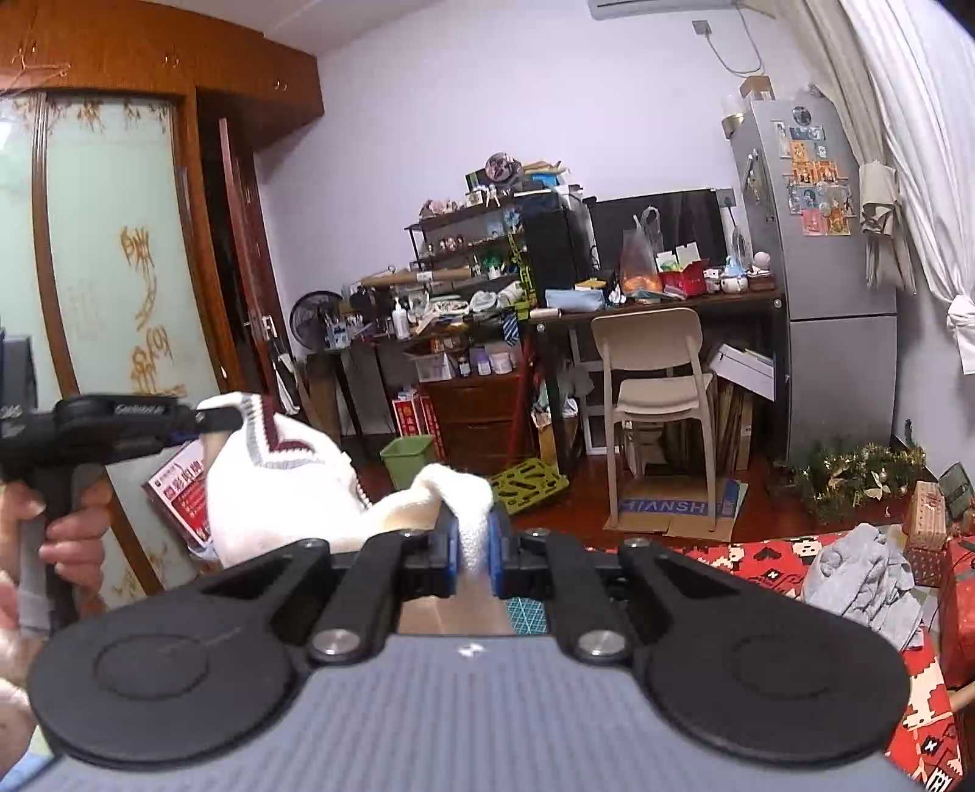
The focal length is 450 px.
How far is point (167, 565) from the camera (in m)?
1.389
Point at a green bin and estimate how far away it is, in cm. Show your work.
Position in the image: (407, 455)
Opposite edges: (388, 469), (434, 449)
Span in the image = sqrt((434 - 388)^2 + (469 - 449)^2) = 50 px
Real span ≈ 24.1 cm
Depth = focal length * real span / span in the image = 450 * 24.1 / 50 = 216.9 cm
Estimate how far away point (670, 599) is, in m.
0.063
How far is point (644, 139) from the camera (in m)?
1.759
